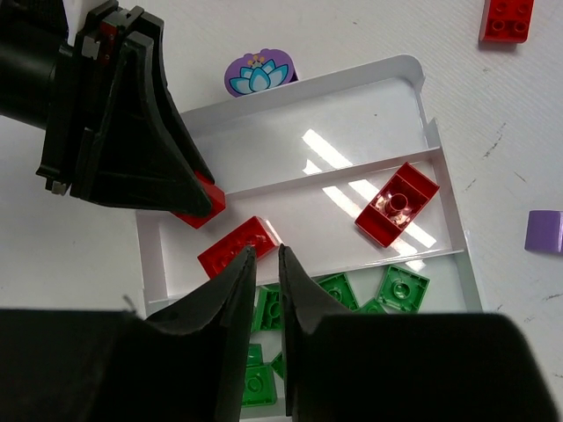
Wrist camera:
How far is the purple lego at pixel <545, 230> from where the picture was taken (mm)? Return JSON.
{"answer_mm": 262}
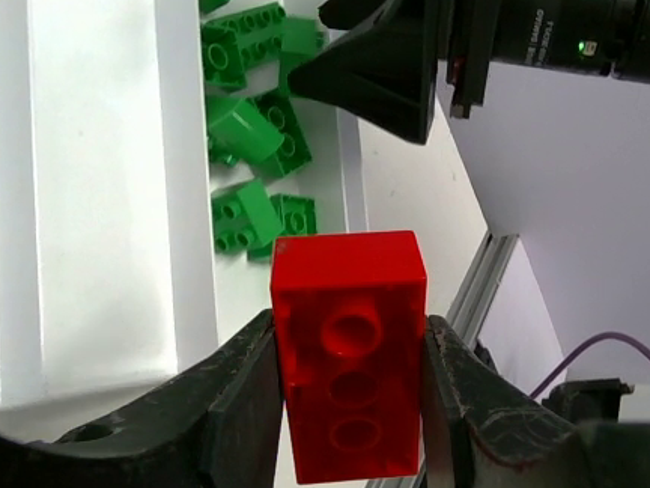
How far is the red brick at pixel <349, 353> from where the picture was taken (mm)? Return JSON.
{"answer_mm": 126}
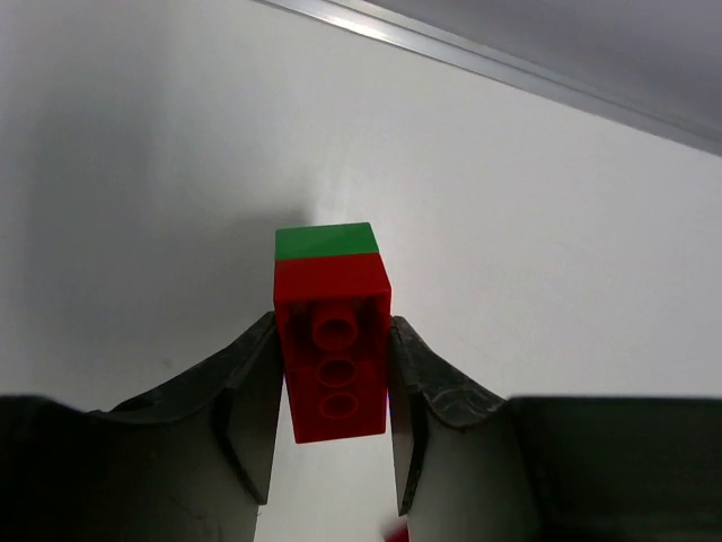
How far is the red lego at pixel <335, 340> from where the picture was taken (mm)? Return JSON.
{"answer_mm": 125}
